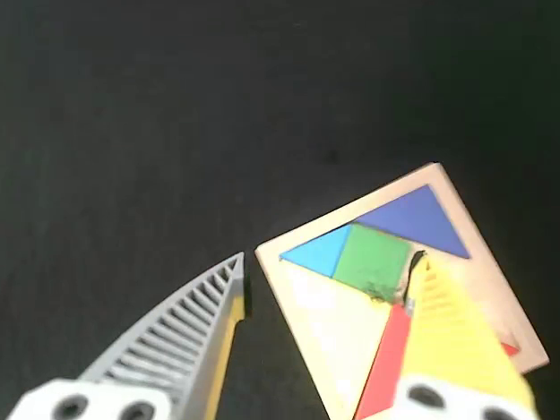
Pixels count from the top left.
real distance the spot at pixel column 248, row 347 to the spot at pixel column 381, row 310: 81 mm
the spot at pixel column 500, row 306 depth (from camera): 229 mm
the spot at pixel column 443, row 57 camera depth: 249 mm
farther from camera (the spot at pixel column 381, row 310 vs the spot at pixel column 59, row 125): The spot at pixel column 59, row 125
